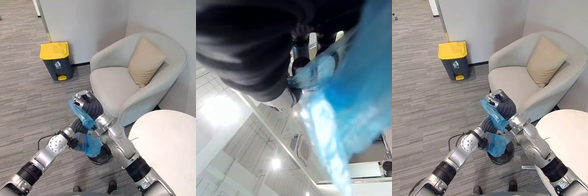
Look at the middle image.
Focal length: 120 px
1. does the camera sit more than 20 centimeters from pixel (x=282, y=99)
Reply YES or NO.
NO
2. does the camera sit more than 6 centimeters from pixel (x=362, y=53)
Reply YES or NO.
YES
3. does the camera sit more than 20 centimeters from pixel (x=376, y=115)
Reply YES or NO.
NO
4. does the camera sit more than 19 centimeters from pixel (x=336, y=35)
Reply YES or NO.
NO
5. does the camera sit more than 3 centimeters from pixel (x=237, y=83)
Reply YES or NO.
YES
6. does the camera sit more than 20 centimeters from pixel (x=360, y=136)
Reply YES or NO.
NO
